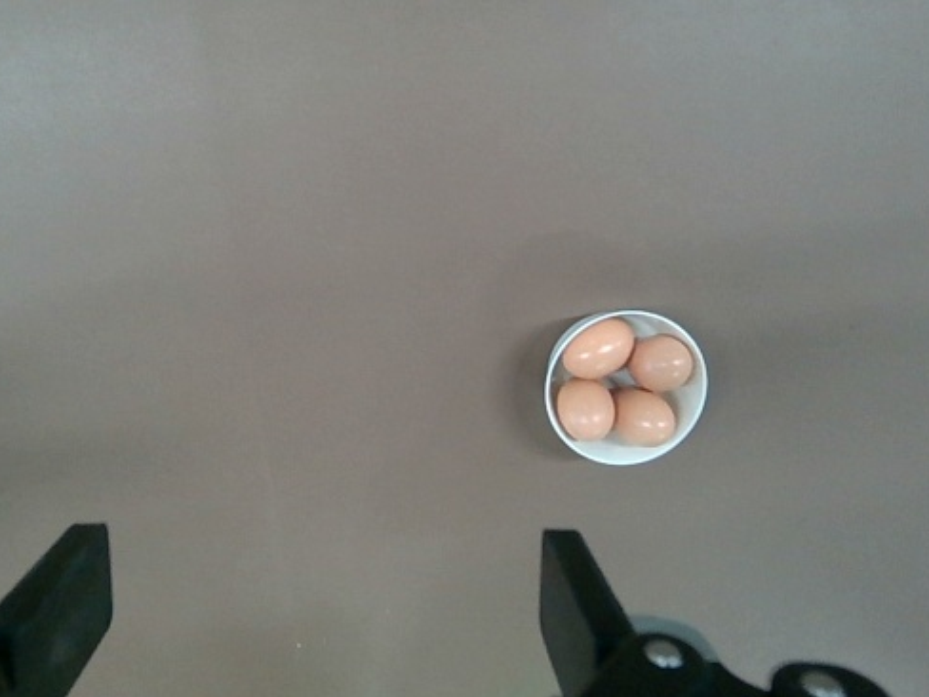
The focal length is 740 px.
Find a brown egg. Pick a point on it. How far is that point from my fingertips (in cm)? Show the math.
Where the fingertips would meet: at (331, 543), depth ≈ 16.4 cm
Brown egg: at (600, 349), depth ≈ 53.5 cm
Ahead = object depth - fingertip depth = 53.5 - 16.4 = 37.1 cm
Right of the fingertips ≈ 17.1 cm
Down from the fingertips ≈ -0.6 cm
Total distance = sqrt(ahead^2 + right^2 + down^2) = sqrt(37.1^2 + 17.1^2 + (-0.6)^2) = 40.9 cm
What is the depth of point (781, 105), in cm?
54.0
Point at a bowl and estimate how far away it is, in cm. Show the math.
Position in the image: (686, 397)
Edges: (545, 387), (707, 387)
Size in pixels = 707 - 545 = 162 px
True size ≈ 11.7 cm
Depth = focal length * true size / size in pixels = 740 * 11.7 / 162 = 53.4 cm
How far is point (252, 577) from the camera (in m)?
0.619
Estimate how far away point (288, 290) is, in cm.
57.1
